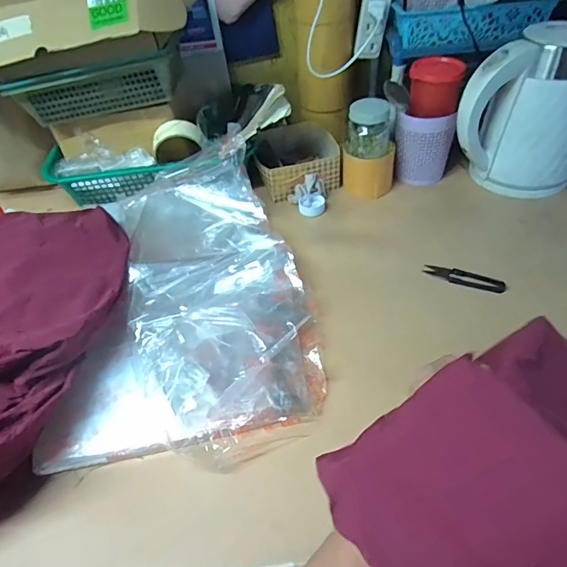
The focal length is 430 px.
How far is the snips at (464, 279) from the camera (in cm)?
56.5
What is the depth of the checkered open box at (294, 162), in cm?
75.2
